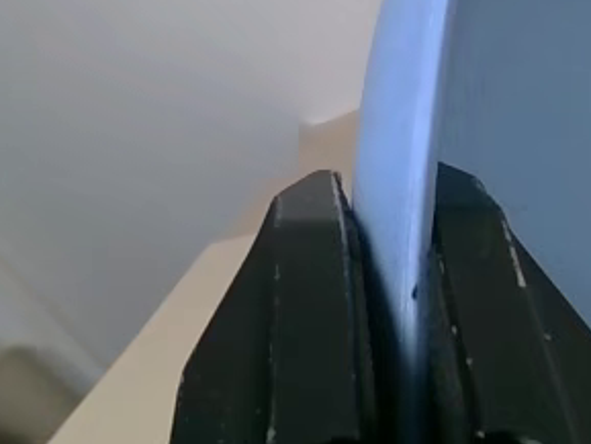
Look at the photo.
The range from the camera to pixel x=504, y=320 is 2.6 inches.
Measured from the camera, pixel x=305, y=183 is 3.4 inches away.
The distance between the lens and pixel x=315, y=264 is 2.8 inches.
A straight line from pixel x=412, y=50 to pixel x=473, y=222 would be 0.7 inches long.
